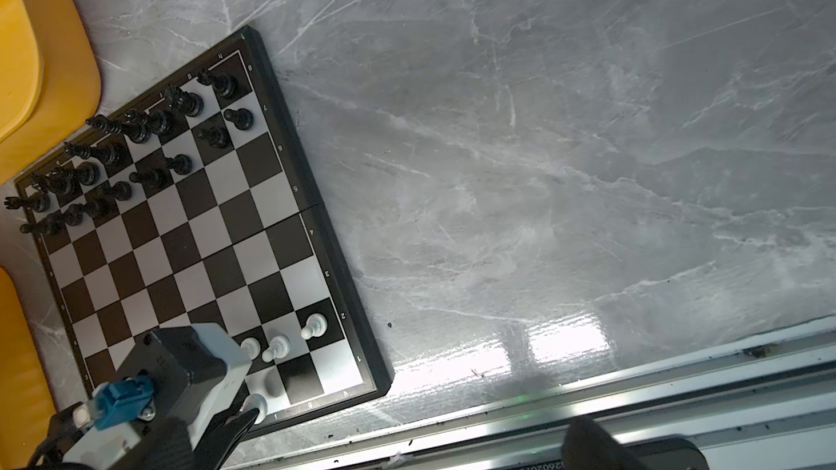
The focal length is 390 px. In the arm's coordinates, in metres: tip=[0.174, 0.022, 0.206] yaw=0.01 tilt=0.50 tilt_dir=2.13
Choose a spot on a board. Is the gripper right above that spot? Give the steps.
Board: pixel (195, 241)
Spot straight below the gripper: (446, 277)
Error right in the picture ~ -0.203 m
Error up in the picture ~ 0.022 m
Picture right, in the arm's axes = (cos(yaw), sin(yaw)) = (cos(0.01), sin(0.01)) = (1.000, 0.010)
Picture up, in the arm's axes = (-sin(yaw), cos(yaw)) = (-0.010, 1.000)
Move = error right * picture right + error up * picture up = -0.203 * (1.000, 0.010) + 0.022 * (-0.010, 1.000) = (-0.203, 0.020) m
Goal = tip + move = (0.174, 0.022) + (-0.203, 0.020) = (-0.029, 0.042) m
Length of the move = sqrt((-0.203)**2 + 0.020**2) = 0.204 m
Lined up (within 0.02 m)? 0.204 >= 0.02, so no
